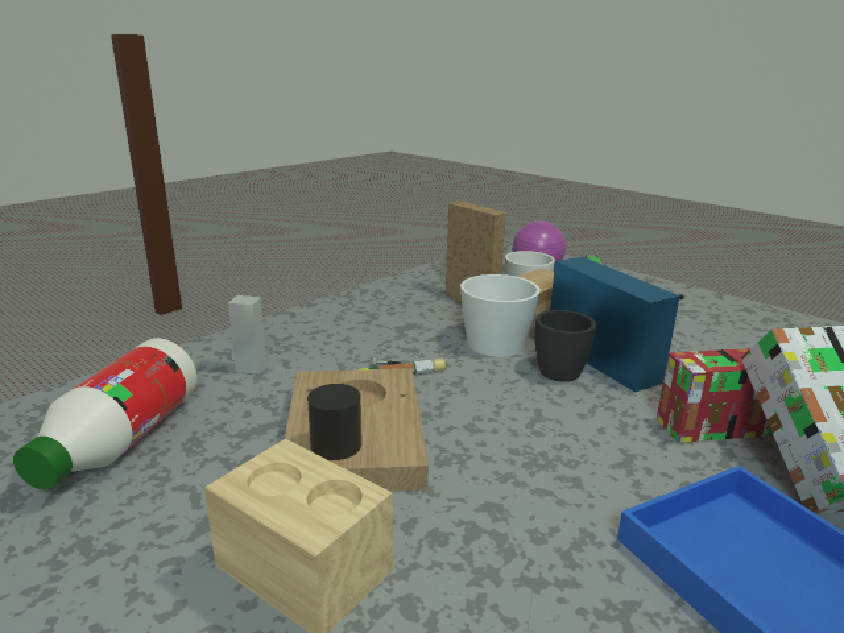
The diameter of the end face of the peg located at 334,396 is 34 millimeters.
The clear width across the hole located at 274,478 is 28 millimeters.
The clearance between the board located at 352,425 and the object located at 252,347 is 48 millimeters.
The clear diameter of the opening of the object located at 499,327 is 67 millimeters.
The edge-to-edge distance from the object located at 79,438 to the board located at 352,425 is 75 millimeters.
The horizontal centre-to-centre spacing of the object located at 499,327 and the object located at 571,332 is 76 millimeters.
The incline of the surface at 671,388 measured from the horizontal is 90°.
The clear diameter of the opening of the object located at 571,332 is 43 millimeters.
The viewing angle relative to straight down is 67°.
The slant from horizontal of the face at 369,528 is 90°.
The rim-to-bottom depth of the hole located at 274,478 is 5 millimeters.
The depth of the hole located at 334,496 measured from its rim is 8 millimeters.
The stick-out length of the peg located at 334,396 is 37 millimeters.
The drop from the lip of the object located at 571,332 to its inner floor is 47 millimeters.
